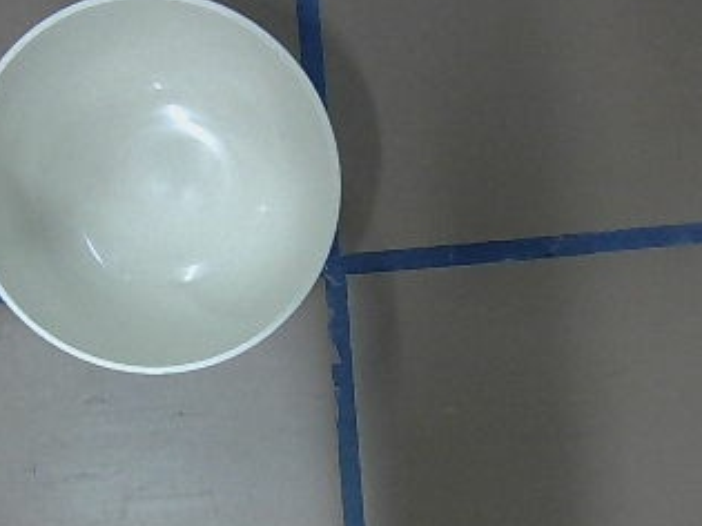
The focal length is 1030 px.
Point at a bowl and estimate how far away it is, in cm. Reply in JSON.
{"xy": [148, 177], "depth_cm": 47.2}
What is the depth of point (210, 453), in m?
0.497
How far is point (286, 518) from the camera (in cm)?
50.2
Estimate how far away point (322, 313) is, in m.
0.488
